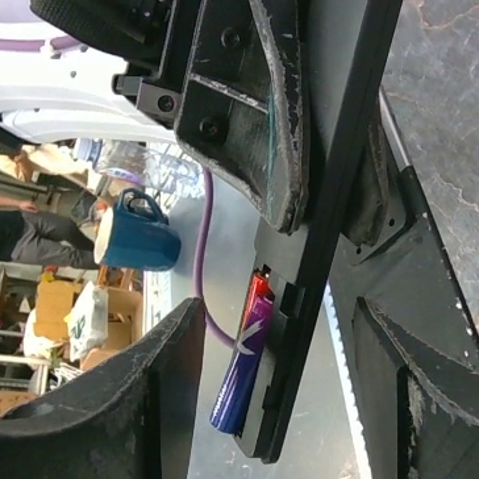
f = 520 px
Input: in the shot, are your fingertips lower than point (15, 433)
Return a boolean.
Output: false
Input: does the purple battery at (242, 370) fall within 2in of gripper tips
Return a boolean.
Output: true
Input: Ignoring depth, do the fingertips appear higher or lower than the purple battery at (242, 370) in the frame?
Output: higher
